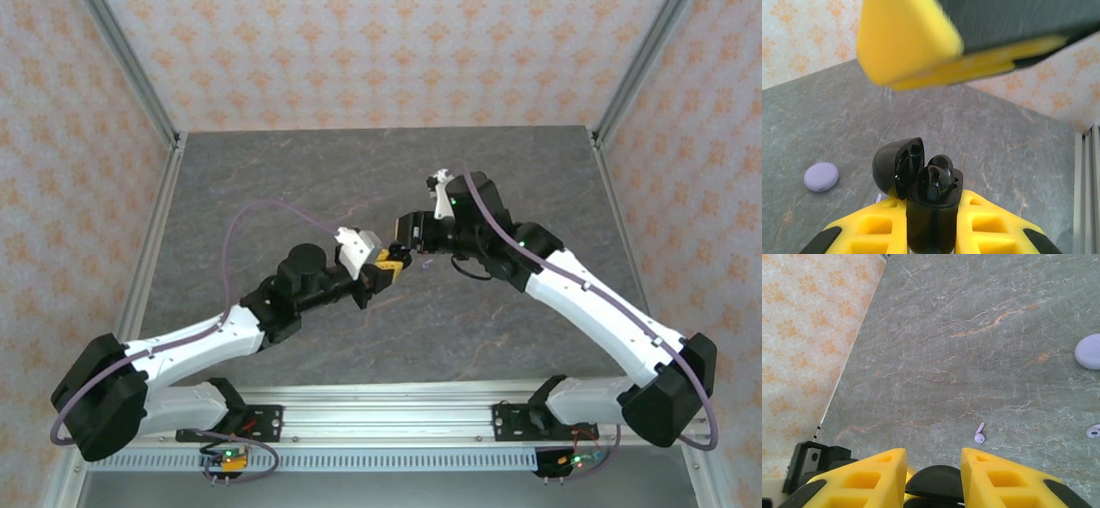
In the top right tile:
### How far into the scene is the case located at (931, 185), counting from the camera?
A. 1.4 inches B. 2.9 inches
B

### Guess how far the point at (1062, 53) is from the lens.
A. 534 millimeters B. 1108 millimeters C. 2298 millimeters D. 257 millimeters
A

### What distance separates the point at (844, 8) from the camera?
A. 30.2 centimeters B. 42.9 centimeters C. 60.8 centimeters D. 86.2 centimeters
C

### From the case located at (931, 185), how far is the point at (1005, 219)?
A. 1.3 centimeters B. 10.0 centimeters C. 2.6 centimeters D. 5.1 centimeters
C

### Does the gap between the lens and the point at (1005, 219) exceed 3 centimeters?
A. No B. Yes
B

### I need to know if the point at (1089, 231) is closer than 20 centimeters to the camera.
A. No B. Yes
A

